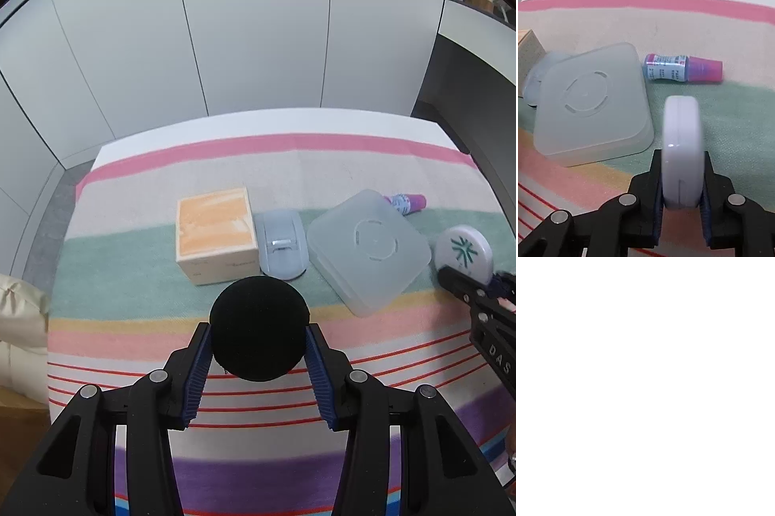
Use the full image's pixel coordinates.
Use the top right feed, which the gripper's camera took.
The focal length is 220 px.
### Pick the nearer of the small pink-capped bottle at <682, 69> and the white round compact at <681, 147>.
the white round compact

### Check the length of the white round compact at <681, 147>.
5.1 centimeters

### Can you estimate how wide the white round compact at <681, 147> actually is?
1.7 centimeters

